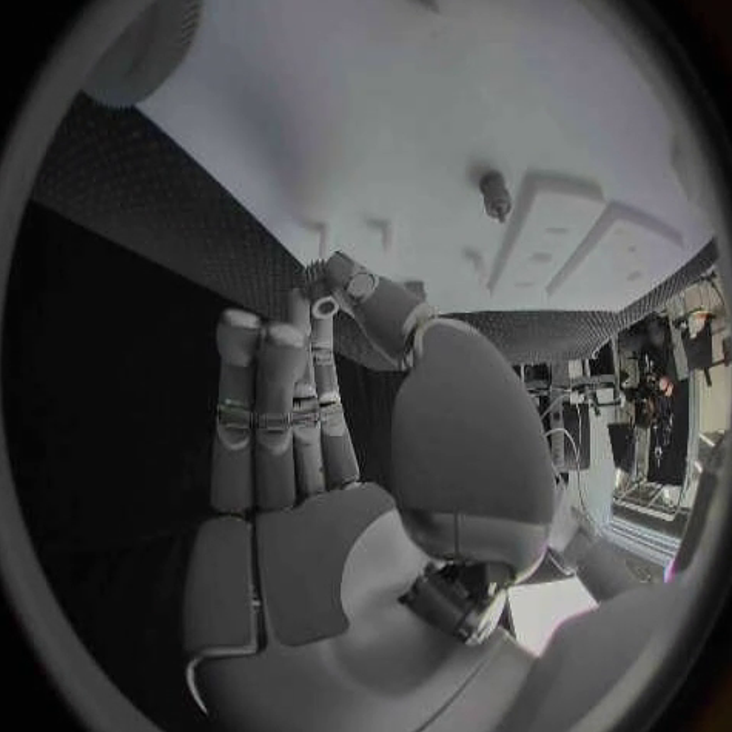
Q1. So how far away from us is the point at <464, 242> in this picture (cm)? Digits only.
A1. 13

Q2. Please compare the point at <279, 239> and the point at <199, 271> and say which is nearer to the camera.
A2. point at <279, 239>

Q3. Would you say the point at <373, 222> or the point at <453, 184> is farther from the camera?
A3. point at <373, 222>

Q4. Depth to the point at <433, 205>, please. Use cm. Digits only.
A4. 10

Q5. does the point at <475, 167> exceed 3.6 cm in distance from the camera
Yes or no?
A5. Yes

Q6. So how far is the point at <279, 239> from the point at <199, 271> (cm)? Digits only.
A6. 11

